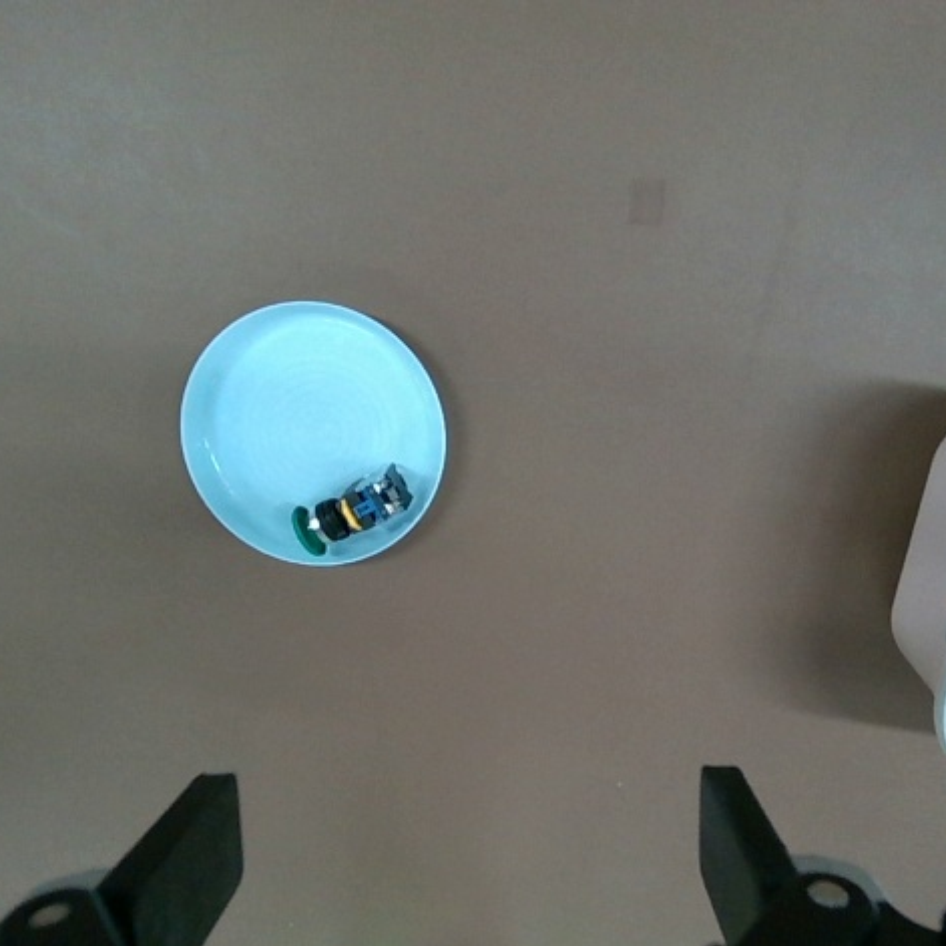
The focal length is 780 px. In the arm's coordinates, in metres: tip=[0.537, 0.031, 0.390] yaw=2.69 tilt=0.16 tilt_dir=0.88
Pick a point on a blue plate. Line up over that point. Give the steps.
Blue plate: at (316, 428)
Going straight down, the gripper lands at: (529, 443)
Error right in the image ≈ -0.150 m
Error up in the image ≈ 0.014 m
Image right, in the arm's axes = (cos(yaw), sin(yaw)) = (cos(2.69), sin(2.69)) = (-0.900, 0.436)
Image up, in the arm's axes = (-sin(yaw), cos(yaw)) = (-0.436, -0.900)
Move = error right * image right + error up * image up = -0.150 * (-0.900, 0.436) + 0.014 * (-0.436, -0.900) = (0.129, -0.078) m
Target = tip + move = (0.537, 0.031) + (0.129, -0.078) = (0.666, -0.047) m
Length of the move = sqrt(0.129^2 + (-0.078)^2) = 0.151 m
Lined up before the move (within 0.02 m)? 0.151 >= 0.02, so no
